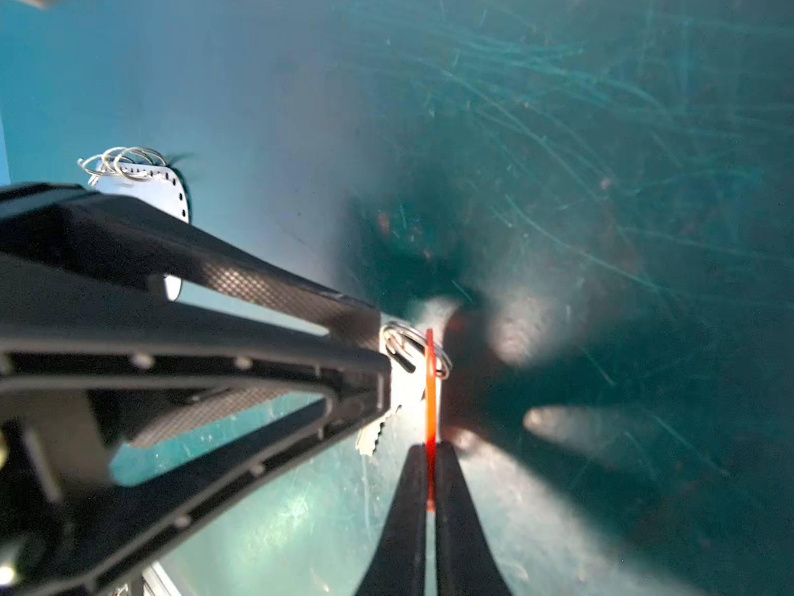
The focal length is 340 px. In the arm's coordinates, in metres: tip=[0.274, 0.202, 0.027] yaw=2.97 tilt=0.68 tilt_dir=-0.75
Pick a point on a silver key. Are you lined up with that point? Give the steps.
Silver key: pixel (376, 436)
Where the gripper would land if lowered straight down: (454, 425)
Offset right in the image ~ -0.034 m
Offset up in the image ~ -0.016 m
Image right, in the arm's axes = (cos(yaw), sin(yaw)) = (cos(2.97), sin(2.97)) = (-0.985, 0.171)
Image up, in the arm's axes = (-sin(yaw), cos(yaw)) = (-0.171, -0.985)
Move = offset right * image right + offset up * image up = -0.034 * (-0.985, 0.171) + (-0.016) * (-0.171, -0.985) = (0.036, 0.010) m
New position = tip + move = (0.274, 0.202) + (0.036, 0.010) = (0.310, 0.212) m
Distance to move = sqrt(0.036**2 + 0.010**2) = 0.037 m
Lined up (within 0.02 m)? 0.037 >= 0.02, so no
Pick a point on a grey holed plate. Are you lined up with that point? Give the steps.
Grey holed plate: pixel (169, 199)
Where the gripper would land if lowered straight down: (454, 425)
Offset right in the image ~ -0.187 m
Offset up in the image ~ 0.070 m
Image right, in the arm's axes = (cos(yaw), sin(yaw)) = (cos(2.97), sin(2.97)) = (-0.985, 0.171)
Image up, in the arm's axes = (-sin(yaw), cos(yaw)) = (-0.171, -0.985)
Move = offset right * image right + offset up * image up = -0.187 * (-0.985, 0.171) + 0.070 * (-0.171, -0.985) = (0.172, -0.101) m
New position = tip + move = (0.274, 0.202) + (0.172, -0.101) = (0.446, 0.101) m
Distance to move = sqrt(0.172**2 + (-0.101)**2) = 0.199 m
Lined up (within 0.02 m)? 0.199 >= 0.02, so no
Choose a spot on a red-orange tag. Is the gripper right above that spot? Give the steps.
Red-orange tag: pixel (430, 406)
Where the gripper would land if lowered straight down: (454, 425)
Offset right in the image ~ 0.002 m
Offset up in the image ~ 0.013 m
Image right, in the arm's axes = (cos(yaw), sin(yaw)) = (cos(2.97), sin(2.97)) = (-0.985, 0.171)
Image up, in the arm's axes = (-sin(yaw), cos(yaw)) = (-0.171, -0.985)
Move = offset right * image right + offset up * image up = 0.002 * (-0.985, 0.171) + 0.013 * (-0.171, -0.985) = (-0.004, -0.012) m
New position = tip + move = (0.274, 0.202) + (-0.004, -0.012) = (0.270, 0.190) m
Distance to move = sqrt((-0.004)**2 + (-0.012)**2) = 0.013 m
Lined up (within 0.02 m)? 0.013 < 0.02, so yes
